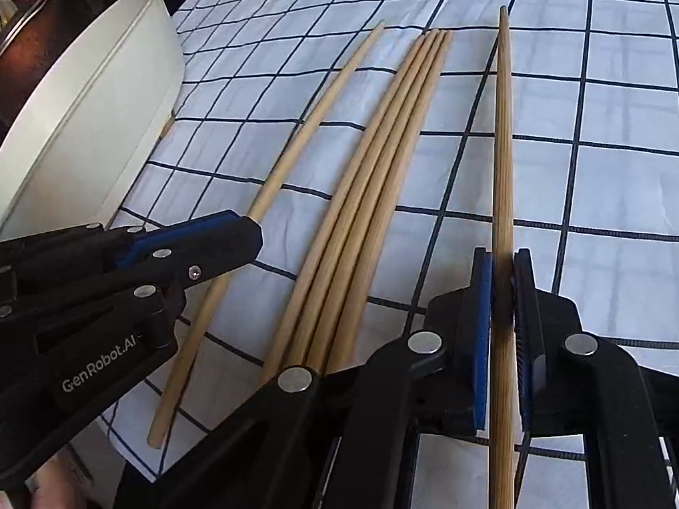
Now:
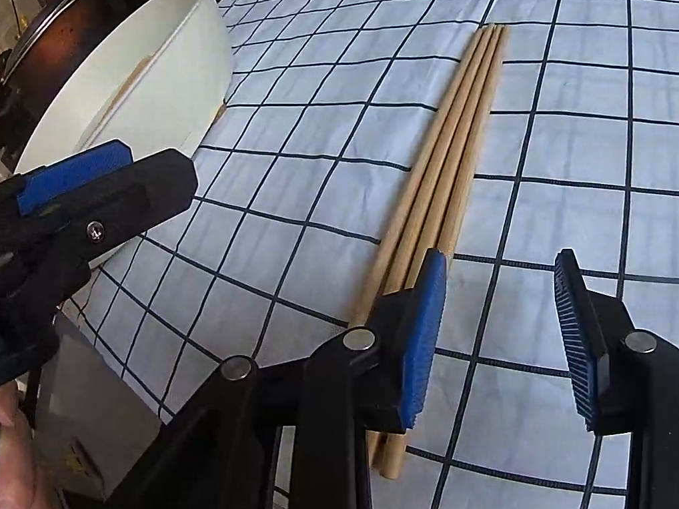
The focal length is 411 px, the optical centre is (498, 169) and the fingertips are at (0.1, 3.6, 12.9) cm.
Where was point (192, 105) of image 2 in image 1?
[139, 118]
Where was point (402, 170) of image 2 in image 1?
[323, 198]
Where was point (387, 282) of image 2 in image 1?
[300, 322]
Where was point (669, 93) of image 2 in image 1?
[626, 110]
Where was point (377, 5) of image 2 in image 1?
[326, 8]
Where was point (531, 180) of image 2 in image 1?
[456, 215]
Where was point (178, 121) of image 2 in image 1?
[127, 133]
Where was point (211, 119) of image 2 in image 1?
[159, 133]
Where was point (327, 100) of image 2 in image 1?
[263, 116]
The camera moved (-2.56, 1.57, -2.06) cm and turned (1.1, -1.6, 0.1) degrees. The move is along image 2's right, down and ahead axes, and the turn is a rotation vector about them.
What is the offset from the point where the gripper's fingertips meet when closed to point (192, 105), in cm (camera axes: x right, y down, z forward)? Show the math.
Same point in image 1: (139, 118)
Lens distortion: too large to triangulate
Estimated depth ≈ 20.9 cm
Right of the camera ≈ -19.8 cm
Down from the camera ≈ -4.1 cm
From the fingertips = (right, down, depth) - fingertips = (-19.8, -4.1, 20.9) - (0.1, 3.6, 12.9) = (-19.9, -7.7, 8.0) cm
Is that point where the fingertips would close? no
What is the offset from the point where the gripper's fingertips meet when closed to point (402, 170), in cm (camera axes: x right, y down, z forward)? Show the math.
Same point in image 1: (323, 198)
Lens distortion: too large to triangulate
Estimated depth ≈ 18.8 cm
Right of the camera = (x - centre x) · depth / focal length = (402 - 498) · 18.8 / 411 = -4.4 cm
Down from the camera = (y - centre y) · depth / focal length = (170 - 169) · 18.8 / 411 = 0.0 cm
From the fingertips = (right, down, depth) - fingertips = (-4.4, 0.0, 18.8) - (0.1, 3.6, 12.9) = (-4.5, -3.6, 5.9) cm
Is that point where the fingertips would close? no
